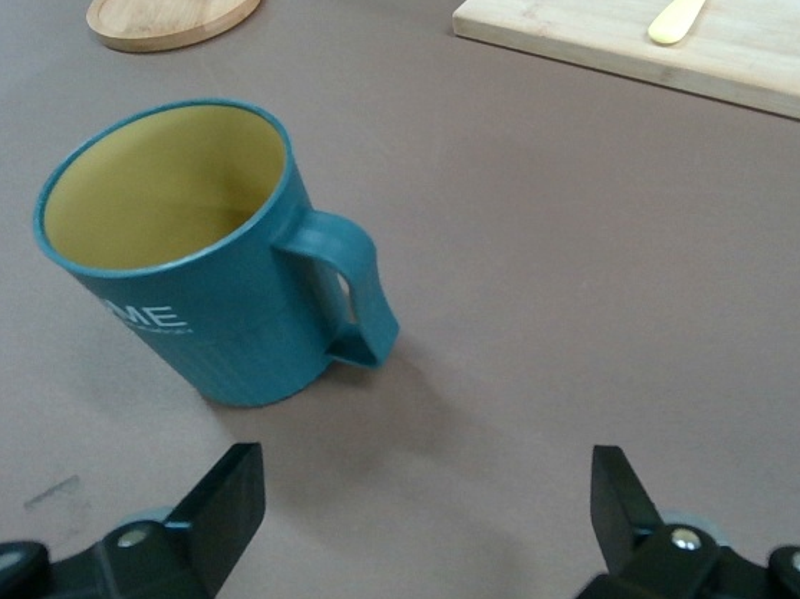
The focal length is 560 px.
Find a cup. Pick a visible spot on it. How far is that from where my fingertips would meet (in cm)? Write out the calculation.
Where the fingertips would meet: at (427, 478), depth ≈ 16.4 cm
Cup: at (200, 253), depth ≈ 15.8 cm
Ahead = object depth − fingertip depth = 15.8 − 16.4 = -0.6 cm
Right of the fingertips ≈ -6.4 cm
Down from the fingertips ≈ -6.6 cm
Distance = √(ahead² + right² + down²) = √((-0.6)² + (-6.4)² + (-6.6)²) = 9.2 cm
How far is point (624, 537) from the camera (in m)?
0.12
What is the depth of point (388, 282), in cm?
26.9
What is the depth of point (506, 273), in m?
0.27
